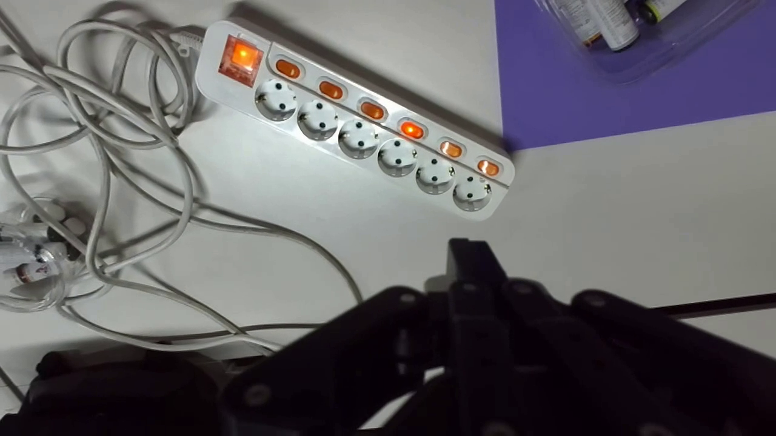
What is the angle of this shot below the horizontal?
62°

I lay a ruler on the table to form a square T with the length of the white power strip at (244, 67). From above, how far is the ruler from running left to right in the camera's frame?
68°

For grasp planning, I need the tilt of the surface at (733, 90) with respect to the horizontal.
1°

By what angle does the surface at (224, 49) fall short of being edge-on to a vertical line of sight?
86°

